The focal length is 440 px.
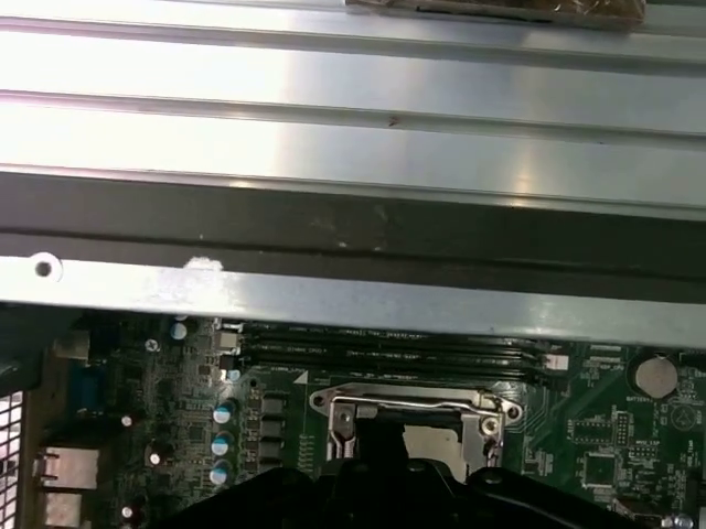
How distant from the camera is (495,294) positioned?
62 millimetres

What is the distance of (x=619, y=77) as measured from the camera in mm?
240

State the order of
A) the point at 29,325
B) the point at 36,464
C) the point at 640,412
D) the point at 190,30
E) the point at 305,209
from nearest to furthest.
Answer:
the point at 305,209, the point at 29,325, the point at 36,464, the point at 640,412, the point at 190,30

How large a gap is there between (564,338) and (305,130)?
203 millimetres

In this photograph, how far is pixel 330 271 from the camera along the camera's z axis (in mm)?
62

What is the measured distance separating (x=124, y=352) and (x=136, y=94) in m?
0.136

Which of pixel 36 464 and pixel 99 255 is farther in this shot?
pixel 36 464

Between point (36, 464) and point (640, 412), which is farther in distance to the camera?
point (640, 412)

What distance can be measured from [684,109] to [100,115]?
12.59 inches

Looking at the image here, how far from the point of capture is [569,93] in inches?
9.41

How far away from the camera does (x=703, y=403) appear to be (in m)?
0.212

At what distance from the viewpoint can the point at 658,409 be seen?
0.212 meters

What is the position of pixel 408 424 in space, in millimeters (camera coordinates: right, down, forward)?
(27, 72, 203)

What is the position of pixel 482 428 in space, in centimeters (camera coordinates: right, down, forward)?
(6.2, 7.5, 20.4)

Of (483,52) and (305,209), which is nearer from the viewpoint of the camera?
(305,209)

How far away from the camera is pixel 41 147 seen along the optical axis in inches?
9.22

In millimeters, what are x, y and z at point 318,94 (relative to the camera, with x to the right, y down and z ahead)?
(-17, -95, 237)

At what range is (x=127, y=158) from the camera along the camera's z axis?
234 mm

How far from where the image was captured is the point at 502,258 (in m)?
0.061

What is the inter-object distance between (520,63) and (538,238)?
8.65 inches

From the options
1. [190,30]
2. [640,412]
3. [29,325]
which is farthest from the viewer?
[190,30]

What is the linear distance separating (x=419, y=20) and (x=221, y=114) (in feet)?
0.394

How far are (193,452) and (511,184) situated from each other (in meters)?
0.214
